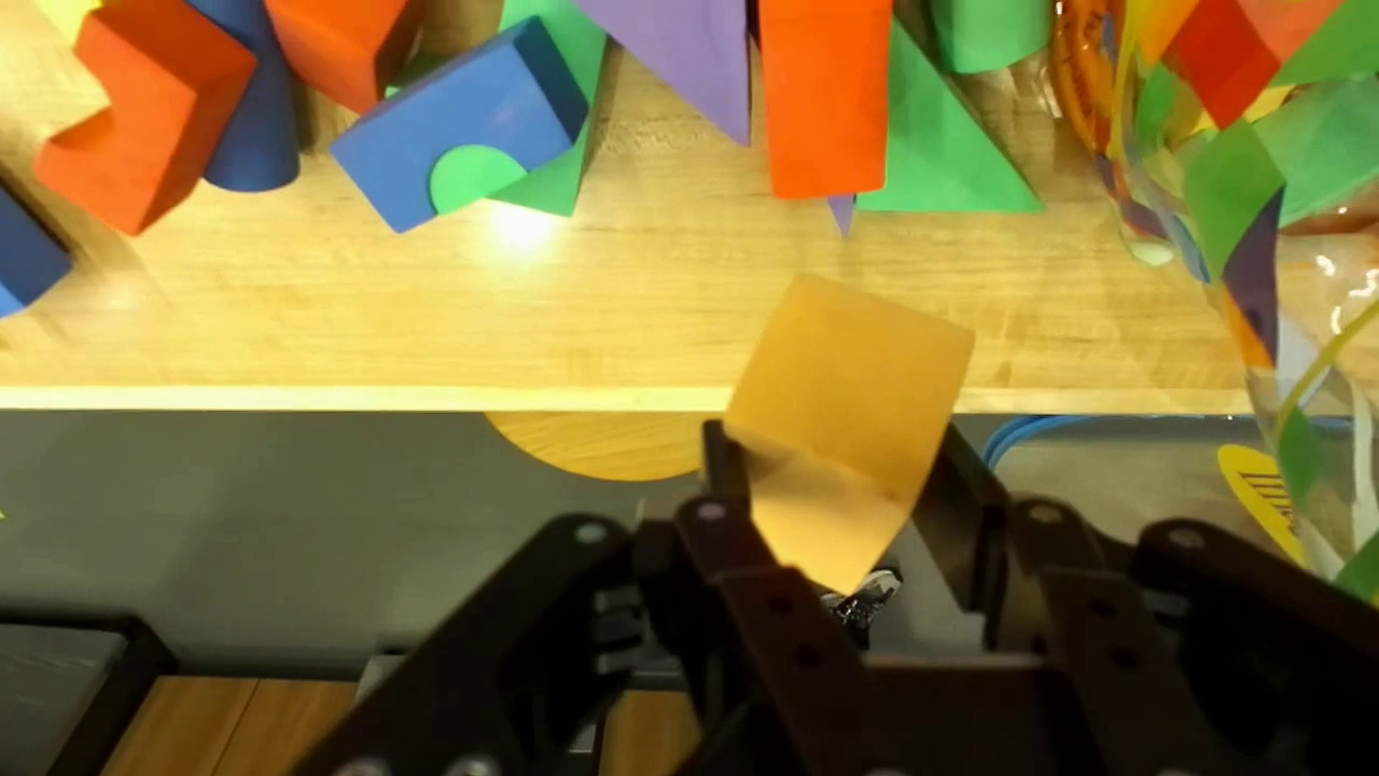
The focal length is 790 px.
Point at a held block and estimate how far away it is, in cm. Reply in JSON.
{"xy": [862, 378], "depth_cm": 14.8}
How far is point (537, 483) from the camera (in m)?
2.01
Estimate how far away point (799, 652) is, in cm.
8.7
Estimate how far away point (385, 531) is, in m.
2.19
